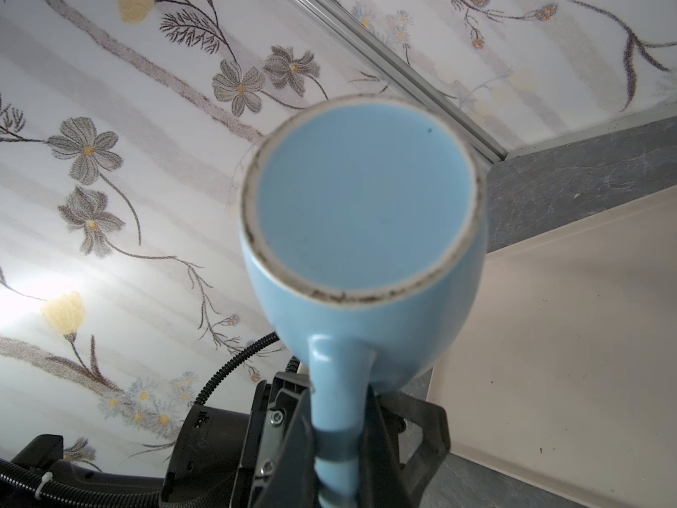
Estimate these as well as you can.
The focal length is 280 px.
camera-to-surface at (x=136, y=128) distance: 52.2 centimetres
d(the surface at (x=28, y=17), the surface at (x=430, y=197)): 77.1 centimetres
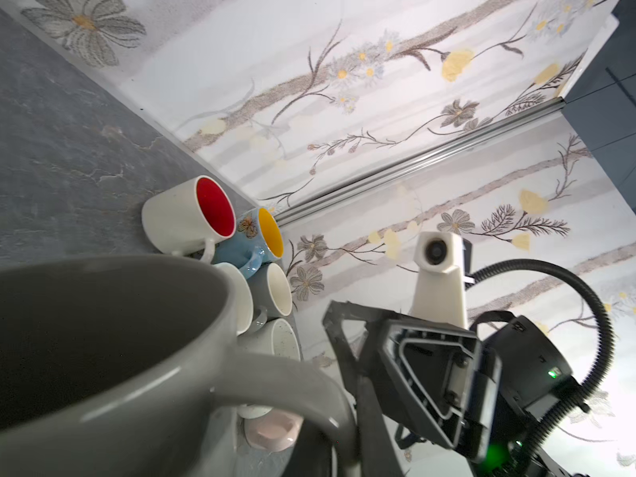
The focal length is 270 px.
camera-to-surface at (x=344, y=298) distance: 79.2 centimetres
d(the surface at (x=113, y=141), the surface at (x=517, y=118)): 97.3 centimetres
